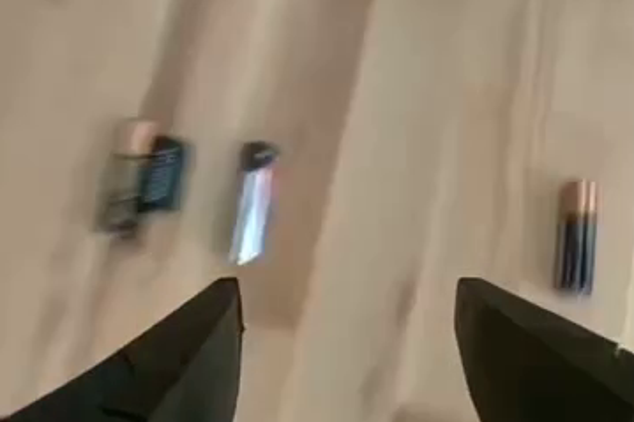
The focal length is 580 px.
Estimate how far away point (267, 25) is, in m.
0.258
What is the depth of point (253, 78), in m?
0.253
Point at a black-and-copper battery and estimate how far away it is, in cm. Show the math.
Pixel: (581, 191)
Endpoints: (573, 294), (580, 181)
Size in the image = √((580 - 573)² + (294 - 181)²) = 113 px
True size ≈ 5.0 cm
Distance = focal length × true size / size in the image = 580 × 5.0 / 113 = 25.7 cm
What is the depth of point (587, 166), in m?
0.254
